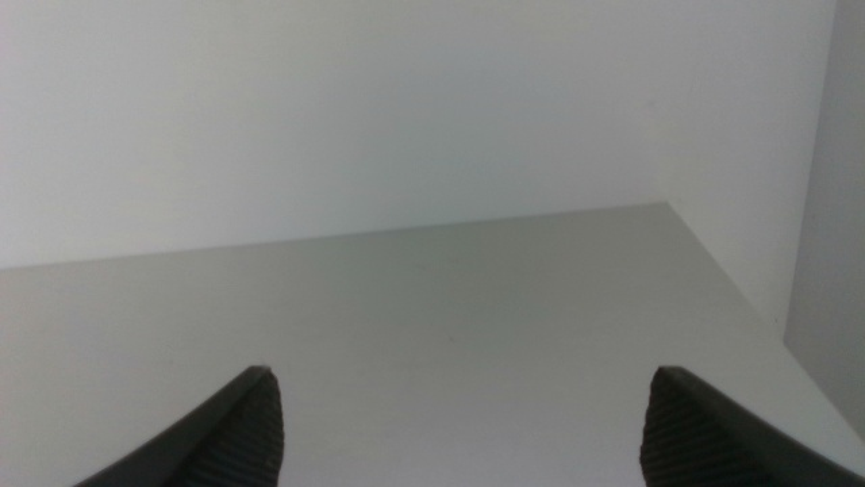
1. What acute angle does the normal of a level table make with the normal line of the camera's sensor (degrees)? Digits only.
63
